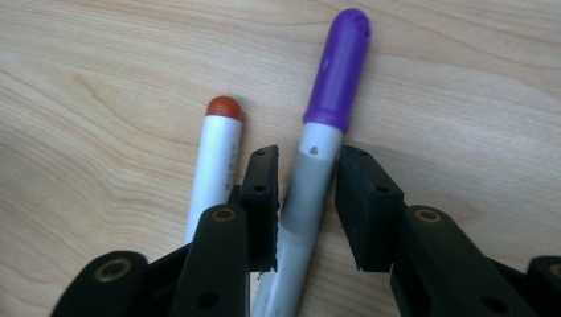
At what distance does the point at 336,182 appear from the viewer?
93 mm

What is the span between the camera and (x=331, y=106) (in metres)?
0.10

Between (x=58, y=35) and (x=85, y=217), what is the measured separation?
10.1 cm

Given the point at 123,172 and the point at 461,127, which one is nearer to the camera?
the point at 461,127

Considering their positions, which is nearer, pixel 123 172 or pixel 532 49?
pixel 532 49

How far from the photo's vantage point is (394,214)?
0.229 feet

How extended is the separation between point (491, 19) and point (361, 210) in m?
0.10

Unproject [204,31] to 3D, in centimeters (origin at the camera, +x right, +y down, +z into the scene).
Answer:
(-3.6, -6.0, 13.5)

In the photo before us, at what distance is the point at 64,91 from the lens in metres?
0.15

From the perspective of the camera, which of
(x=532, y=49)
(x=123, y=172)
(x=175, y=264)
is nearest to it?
(x=175, y=264)

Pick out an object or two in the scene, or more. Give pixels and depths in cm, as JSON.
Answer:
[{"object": "red-capped marker", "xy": [218, 155], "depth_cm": 11.0}, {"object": "purple-capped marker", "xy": [318, 159], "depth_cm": 9.4}]

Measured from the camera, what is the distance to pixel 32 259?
13.8 cm

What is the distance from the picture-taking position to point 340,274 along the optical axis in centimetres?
10.8

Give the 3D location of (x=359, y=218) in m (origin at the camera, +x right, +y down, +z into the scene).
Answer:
(0.021, 0.016, 0.076)

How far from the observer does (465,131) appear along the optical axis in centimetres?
10.5

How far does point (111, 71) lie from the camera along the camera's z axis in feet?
0.47

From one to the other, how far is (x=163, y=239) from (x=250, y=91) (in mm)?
75
